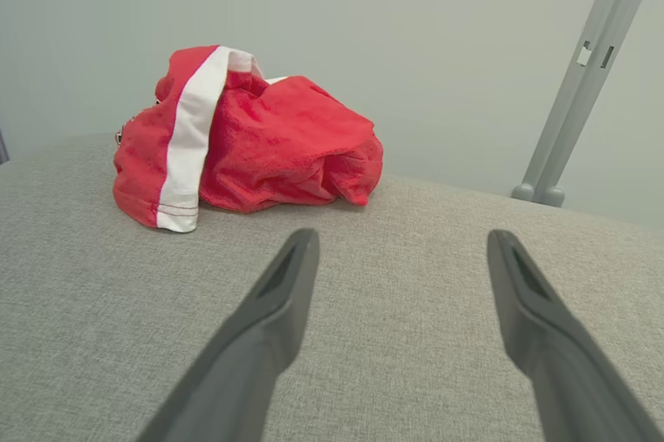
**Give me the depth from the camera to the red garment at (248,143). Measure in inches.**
That's 11.8 inches.

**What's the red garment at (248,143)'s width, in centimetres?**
Roughly 12.0 centimetres.

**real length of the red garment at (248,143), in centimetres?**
It comes to about 17.4 centimetres.

